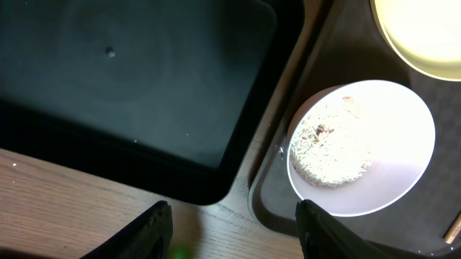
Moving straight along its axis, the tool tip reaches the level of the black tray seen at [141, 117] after 13 centimeters.
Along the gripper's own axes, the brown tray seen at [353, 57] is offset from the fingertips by 11 centimeters to the right, 4 centimeters up and 14 centimeters forward.
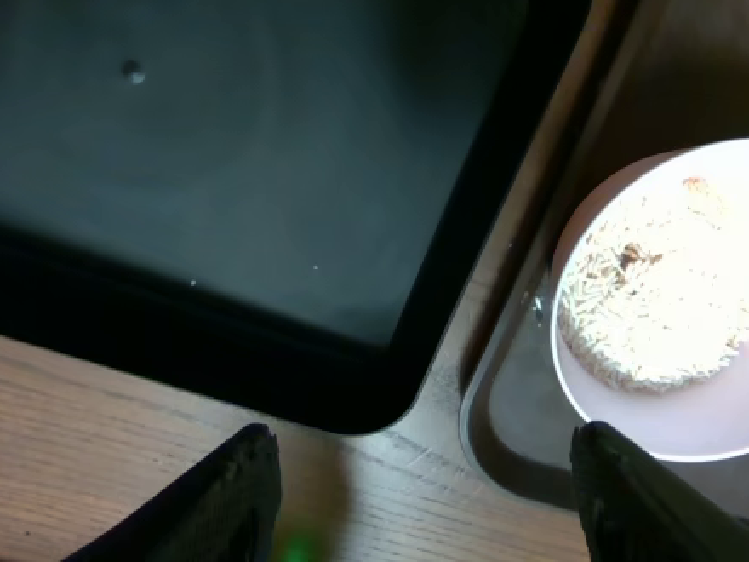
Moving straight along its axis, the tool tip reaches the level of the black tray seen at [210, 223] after 13 centimeters.
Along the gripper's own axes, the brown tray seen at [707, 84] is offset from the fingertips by 11 centimeters to the right, 4 centimeters up and 14 centimeters forward.
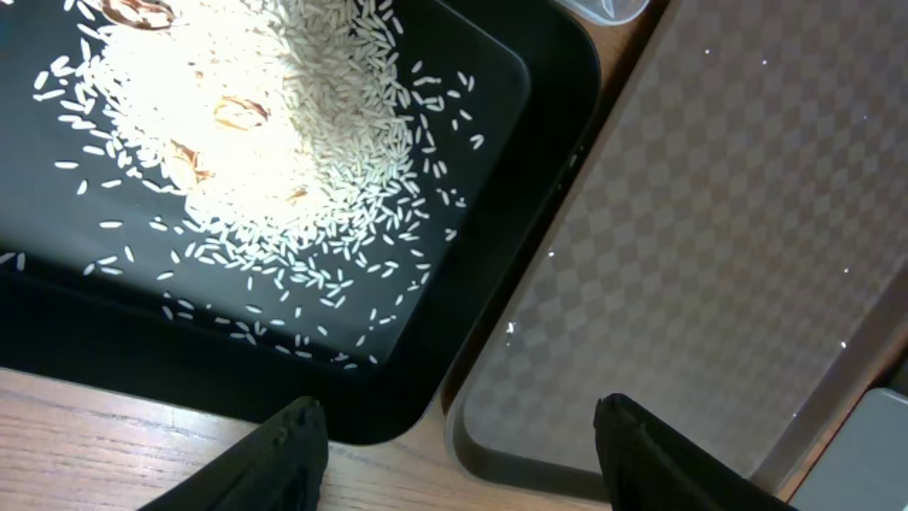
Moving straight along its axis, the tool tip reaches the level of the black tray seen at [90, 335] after 7 centimeters.
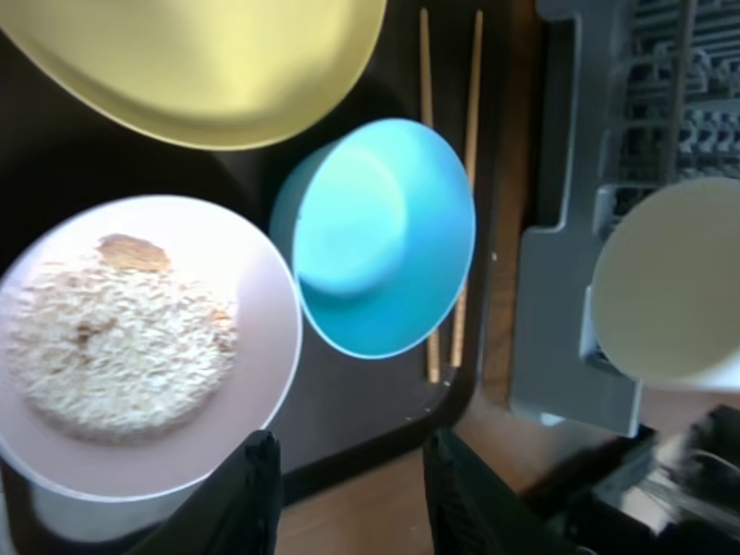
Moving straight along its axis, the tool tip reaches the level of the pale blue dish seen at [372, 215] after 21 centimeters.
